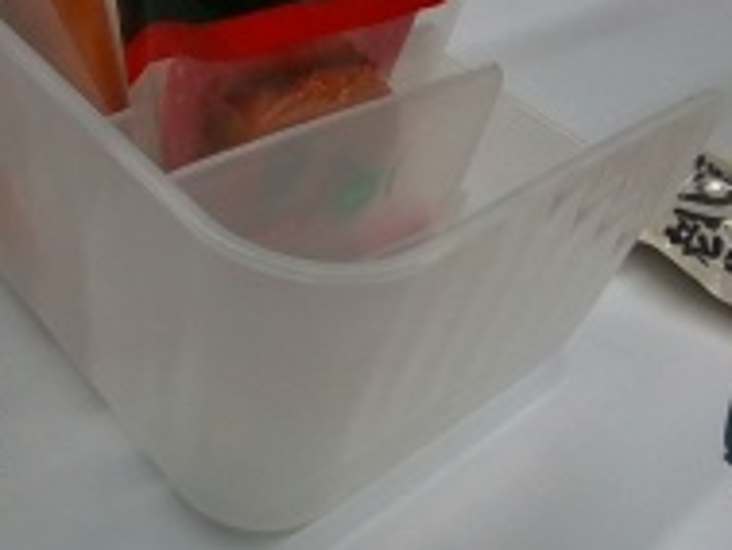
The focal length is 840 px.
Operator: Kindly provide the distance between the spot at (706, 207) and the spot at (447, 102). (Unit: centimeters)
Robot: 12.1
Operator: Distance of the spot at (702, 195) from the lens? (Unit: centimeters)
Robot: 30.4
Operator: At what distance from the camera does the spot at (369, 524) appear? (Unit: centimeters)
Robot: 19.5
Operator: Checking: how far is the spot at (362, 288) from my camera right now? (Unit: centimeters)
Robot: 12.4
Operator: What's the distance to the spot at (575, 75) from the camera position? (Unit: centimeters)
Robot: 38.9
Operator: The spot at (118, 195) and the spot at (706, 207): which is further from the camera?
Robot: spot at (706, 207)
